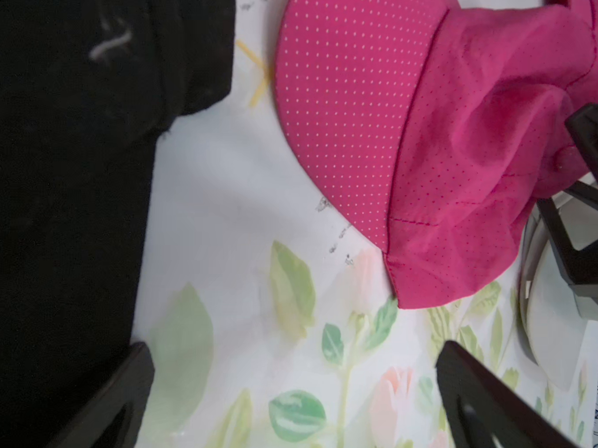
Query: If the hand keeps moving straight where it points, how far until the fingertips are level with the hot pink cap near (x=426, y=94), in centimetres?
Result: Around 9.3 cm to go.
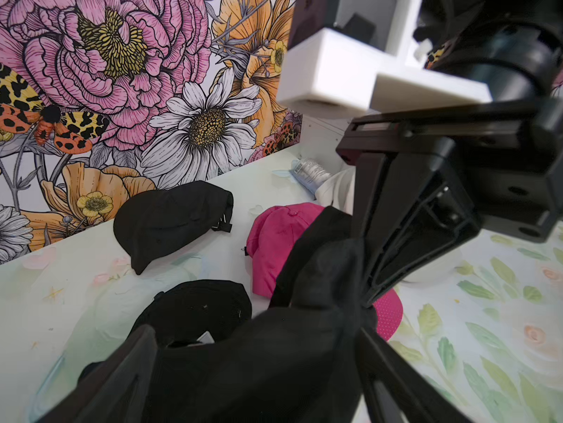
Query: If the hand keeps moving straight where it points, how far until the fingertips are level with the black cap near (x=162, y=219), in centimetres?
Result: Around 29.5 cm to go.
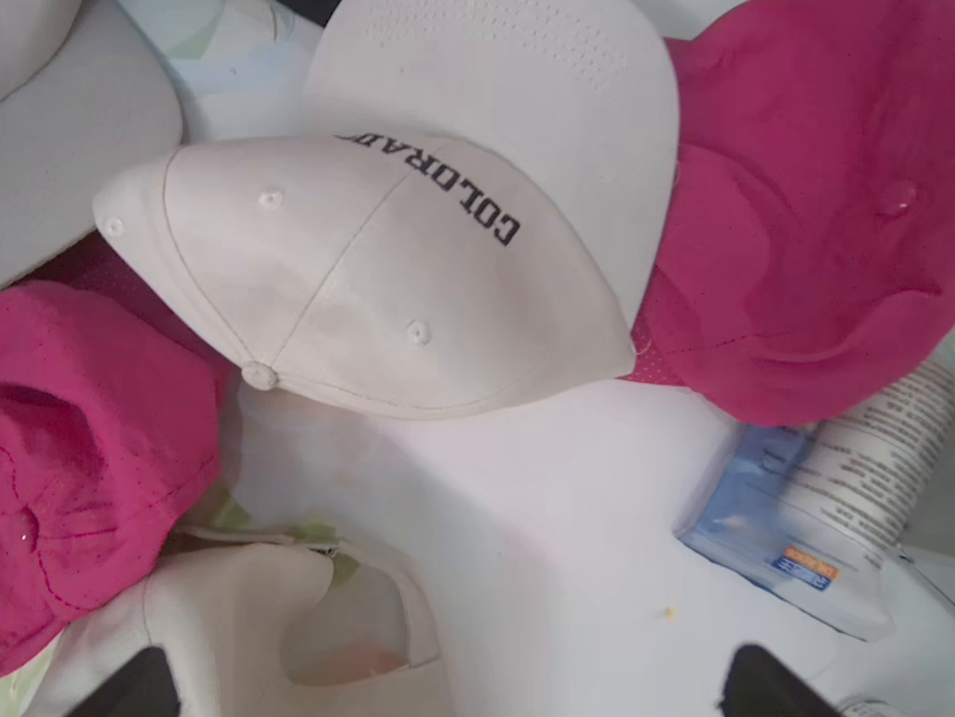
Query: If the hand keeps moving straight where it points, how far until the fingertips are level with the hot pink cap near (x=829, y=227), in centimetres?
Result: Around 17.2 cm to go.
